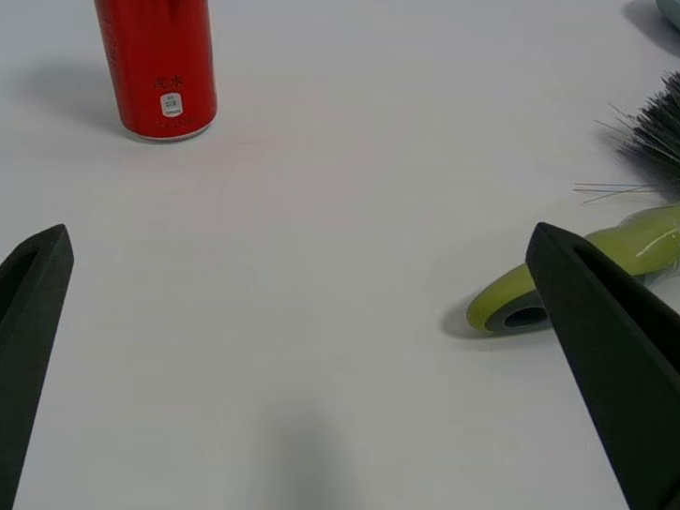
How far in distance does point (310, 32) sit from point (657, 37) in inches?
9.77

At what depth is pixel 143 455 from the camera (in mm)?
190

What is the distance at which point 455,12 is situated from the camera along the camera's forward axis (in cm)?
49.6

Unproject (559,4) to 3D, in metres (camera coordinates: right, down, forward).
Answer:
(0.174, -0.201, 0.515)

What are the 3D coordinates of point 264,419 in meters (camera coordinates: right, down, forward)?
(-0.026, 0.056, 0.204)

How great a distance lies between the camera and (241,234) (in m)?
0.277

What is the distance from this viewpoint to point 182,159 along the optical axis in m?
0.320

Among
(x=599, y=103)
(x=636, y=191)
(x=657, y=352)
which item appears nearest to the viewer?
(x=657, y=352)

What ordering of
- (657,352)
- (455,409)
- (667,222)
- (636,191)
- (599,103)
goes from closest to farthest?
(657,352), (455,409), (667,222), (636,191), (599,103)

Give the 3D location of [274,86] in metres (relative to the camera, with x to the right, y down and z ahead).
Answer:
(-0.043, -0.108, 0.389)

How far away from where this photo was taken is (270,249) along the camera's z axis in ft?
0.886

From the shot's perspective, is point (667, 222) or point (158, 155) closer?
point (667, 222)

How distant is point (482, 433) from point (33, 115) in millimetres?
310

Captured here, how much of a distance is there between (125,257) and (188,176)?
0.215ft

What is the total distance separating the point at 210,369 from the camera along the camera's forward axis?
0.715 feet

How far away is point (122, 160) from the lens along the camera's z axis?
12.50 inches

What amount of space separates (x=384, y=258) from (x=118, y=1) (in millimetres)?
172

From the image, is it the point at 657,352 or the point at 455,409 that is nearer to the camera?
the point at 657,352

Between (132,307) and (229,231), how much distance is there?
0.061 m

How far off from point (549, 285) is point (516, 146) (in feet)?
0.798

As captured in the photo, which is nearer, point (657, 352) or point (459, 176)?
point (657, 352)

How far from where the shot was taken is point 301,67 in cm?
41.3

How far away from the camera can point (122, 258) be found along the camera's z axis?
260mm
